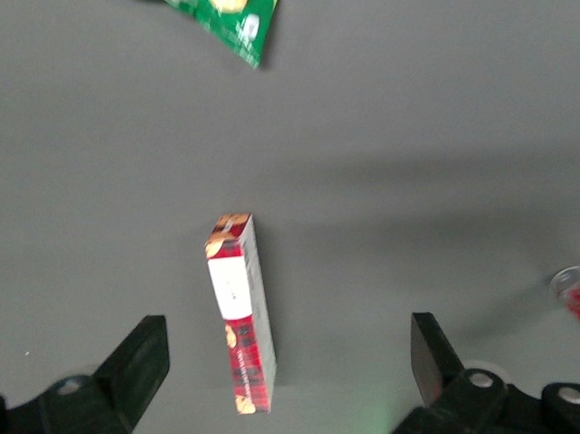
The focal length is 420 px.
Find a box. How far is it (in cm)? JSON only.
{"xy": [239, 317], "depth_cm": 48.3}
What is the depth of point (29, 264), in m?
0.56
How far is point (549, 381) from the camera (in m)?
0.59
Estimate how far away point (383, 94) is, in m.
0.48
